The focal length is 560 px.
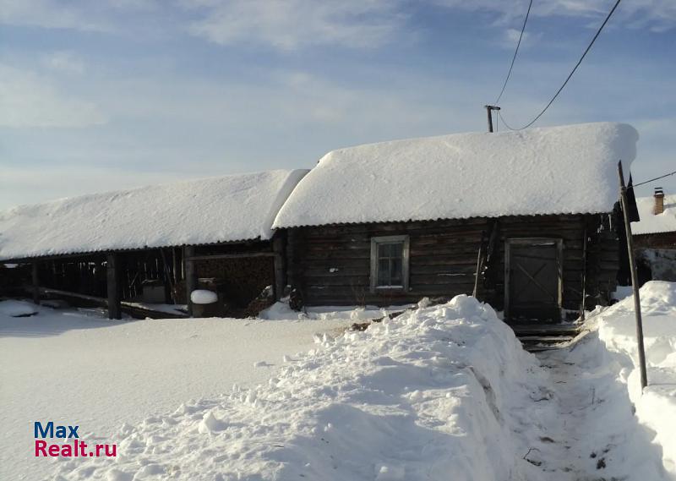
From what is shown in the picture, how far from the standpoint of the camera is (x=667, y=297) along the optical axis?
9.72 m

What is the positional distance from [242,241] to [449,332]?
8108mm

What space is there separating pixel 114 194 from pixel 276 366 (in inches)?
568

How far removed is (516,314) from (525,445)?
750cm

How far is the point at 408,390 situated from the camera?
5176mm

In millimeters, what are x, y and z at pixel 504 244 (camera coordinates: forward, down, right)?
(12594, 96, 3773)

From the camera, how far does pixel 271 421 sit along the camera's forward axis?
13.3 ft

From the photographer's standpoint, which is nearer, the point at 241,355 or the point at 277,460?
the point at 277,460

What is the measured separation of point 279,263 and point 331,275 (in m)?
1.44

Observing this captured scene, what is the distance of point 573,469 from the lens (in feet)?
16.4

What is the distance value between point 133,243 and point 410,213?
7.86m

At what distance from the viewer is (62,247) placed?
651 inches

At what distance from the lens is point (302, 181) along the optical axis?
15.9 metres

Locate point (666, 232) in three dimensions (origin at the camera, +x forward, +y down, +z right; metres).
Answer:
(33.59, -0.51, 19.80)

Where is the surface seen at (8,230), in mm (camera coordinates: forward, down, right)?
(18969, -345, -11236)

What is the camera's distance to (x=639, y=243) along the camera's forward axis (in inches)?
1324

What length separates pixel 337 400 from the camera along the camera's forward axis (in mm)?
4594

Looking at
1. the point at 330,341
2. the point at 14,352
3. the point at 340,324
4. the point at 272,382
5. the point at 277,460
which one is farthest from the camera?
the point at 340,324

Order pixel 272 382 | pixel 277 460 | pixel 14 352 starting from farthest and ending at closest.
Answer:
1. pixel 14 352
2. pixel 272 382
3. pixel 277 460

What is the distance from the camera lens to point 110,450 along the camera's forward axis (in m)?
4.24

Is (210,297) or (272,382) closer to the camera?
(272,382)

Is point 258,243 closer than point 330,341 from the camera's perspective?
No

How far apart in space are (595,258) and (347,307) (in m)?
5.73
